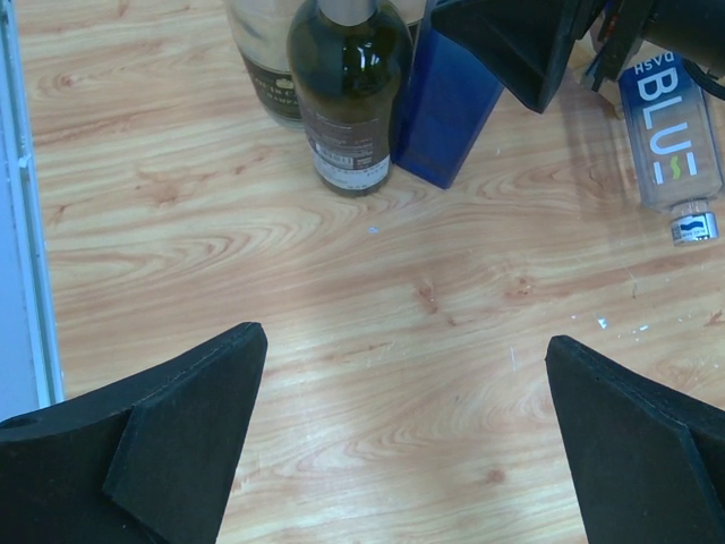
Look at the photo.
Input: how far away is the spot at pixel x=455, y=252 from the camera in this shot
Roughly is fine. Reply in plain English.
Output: It's 45 centimetres away.
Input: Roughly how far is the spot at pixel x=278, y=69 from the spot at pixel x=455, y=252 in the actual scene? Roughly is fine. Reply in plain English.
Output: I get 22 centimetres.
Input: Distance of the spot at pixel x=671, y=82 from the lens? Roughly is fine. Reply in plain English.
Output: Maybe 37 centimetres.
